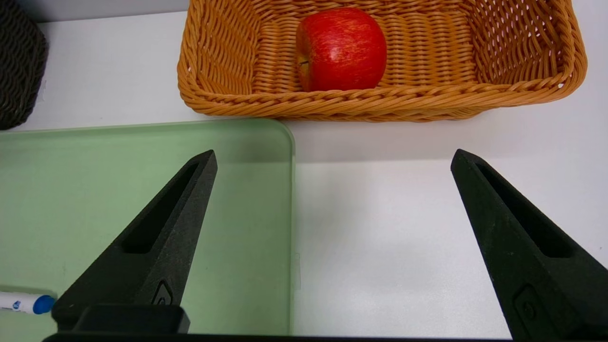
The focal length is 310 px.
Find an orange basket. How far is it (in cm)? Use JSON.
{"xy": [486, 53], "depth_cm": 29.1}
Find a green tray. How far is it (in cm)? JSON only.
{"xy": [83, 176], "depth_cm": 32.0}
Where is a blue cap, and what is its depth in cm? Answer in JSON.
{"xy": [43, 305], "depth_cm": 26.9}
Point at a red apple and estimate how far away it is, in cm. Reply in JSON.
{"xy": [340, 42], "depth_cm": 23.5}
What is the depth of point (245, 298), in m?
0.264
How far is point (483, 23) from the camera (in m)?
0.298
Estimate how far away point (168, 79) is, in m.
0.352
